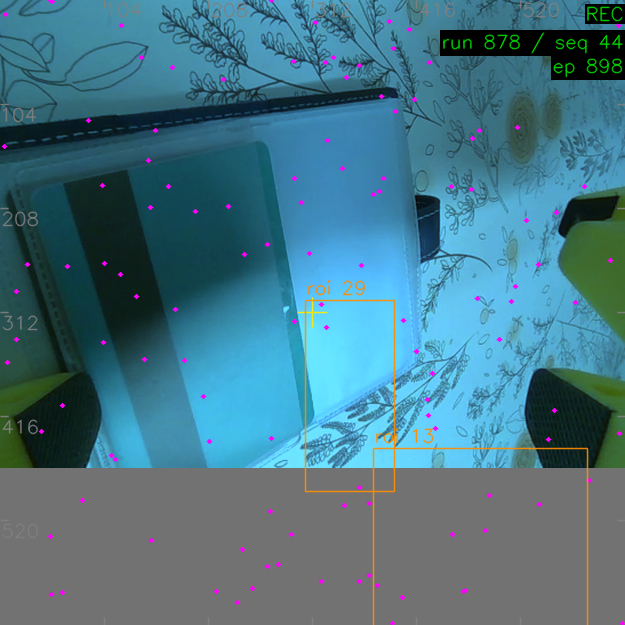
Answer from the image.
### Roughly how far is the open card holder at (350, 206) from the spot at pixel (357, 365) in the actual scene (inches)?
about 2.1 inches

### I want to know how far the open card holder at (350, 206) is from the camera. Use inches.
about 5.5 inches

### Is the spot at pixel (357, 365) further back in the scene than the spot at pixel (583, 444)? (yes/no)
yes

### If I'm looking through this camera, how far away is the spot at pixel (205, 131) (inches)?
about 4.3 inches

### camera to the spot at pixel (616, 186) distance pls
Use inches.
about 14.3 inches

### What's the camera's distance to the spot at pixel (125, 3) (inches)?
about 3.9 inches

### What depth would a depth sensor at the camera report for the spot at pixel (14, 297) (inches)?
about 3.5 inches

